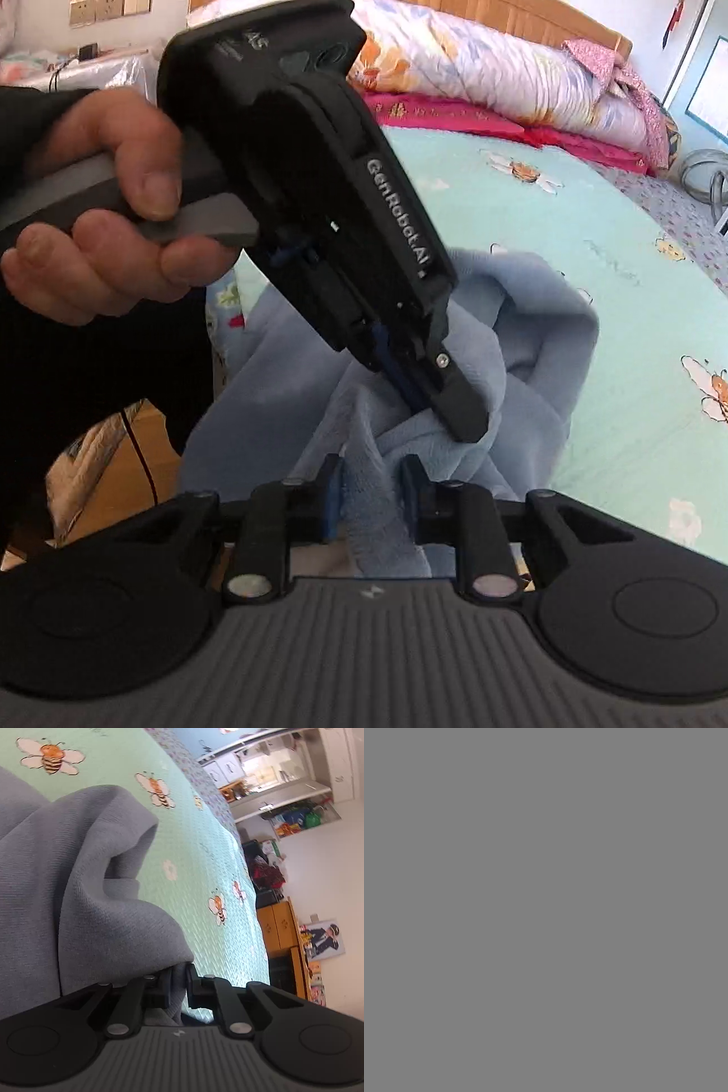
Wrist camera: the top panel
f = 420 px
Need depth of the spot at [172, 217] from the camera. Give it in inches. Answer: 4.8 inches
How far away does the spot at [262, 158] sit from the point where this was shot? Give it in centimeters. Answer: 12.0 centimeters
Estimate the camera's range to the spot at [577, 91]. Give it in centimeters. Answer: 83.1 centimeters
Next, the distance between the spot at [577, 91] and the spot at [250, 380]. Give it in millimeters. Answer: 1147 millimeters
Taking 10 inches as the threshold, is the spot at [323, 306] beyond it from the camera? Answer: No
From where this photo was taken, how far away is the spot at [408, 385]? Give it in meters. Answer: 0.170 meters
